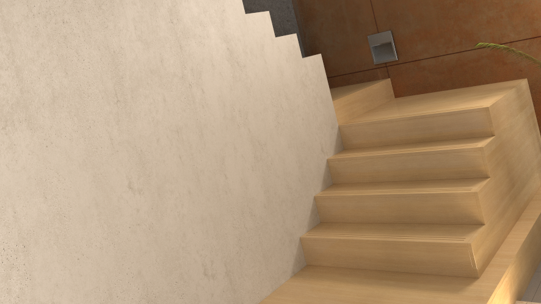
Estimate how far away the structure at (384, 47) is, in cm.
472.1
